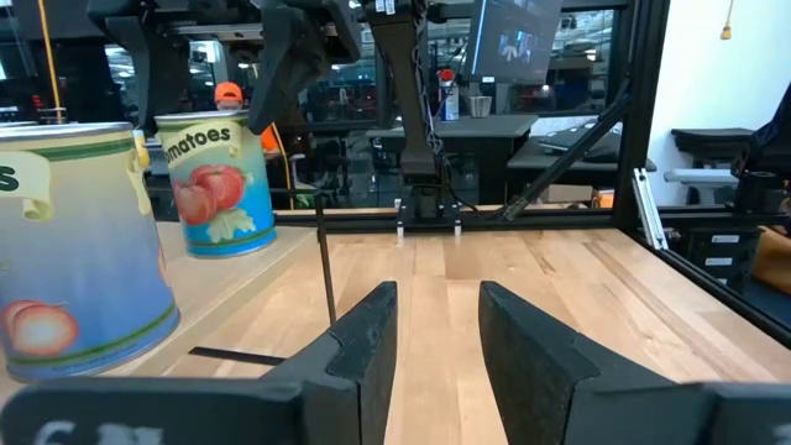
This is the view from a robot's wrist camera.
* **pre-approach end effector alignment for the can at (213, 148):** Left 13 cm / up 1 cm
